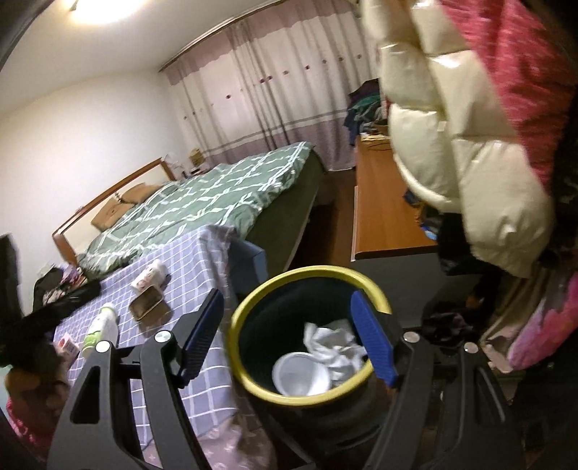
### Checking: how far is point (158, 204) from my camera right now? Roughly is fine.
Point (158, 204) sits about 7 ft away.

### Checking: how far is point (307, 95) from my camera right now? Roughly is fine.
Point (307, 95) sits about 8 ft away.

### Checking: how far is point (208, 149) from my camera right now? Roughly is fine.
Point (208, 149) sits about 10 ft away.

### Checking: how far is point (314, 133) from my camera right now? Roughly is fine.
Point (314, 133) sits about 9 ft away.

### Checking: how far is point (230, 98) from my camera right now? Roughly is fine.
Point (230, 98) sits about 9 ft away.

